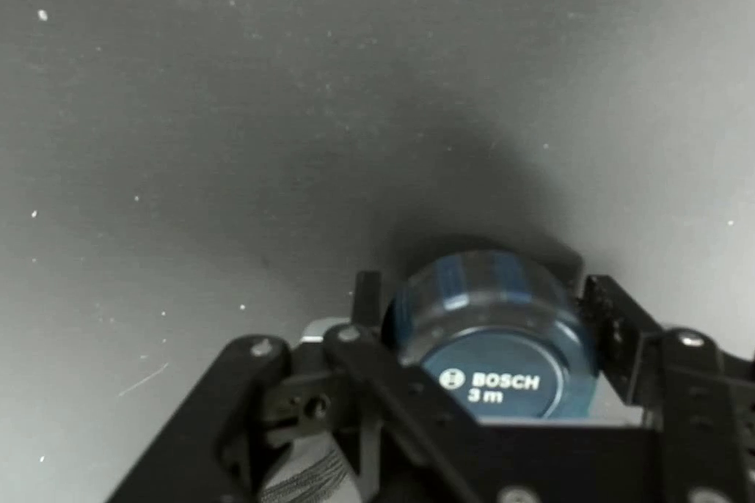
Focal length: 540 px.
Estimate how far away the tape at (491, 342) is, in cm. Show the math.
Real size ≈ 5.2 cm
Opposite edges: (391, 337), (586, 332)
Size in pixels = √((586 − 391)² + (337 − 332)²) = 195 px
Depth = focal length × real size / size in pixels = 540 × 5.2 / 195 = 14.4 cm
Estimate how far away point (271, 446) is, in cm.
11.4
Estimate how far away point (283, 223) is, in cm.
17.9
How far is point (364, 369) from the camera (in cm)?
10.4
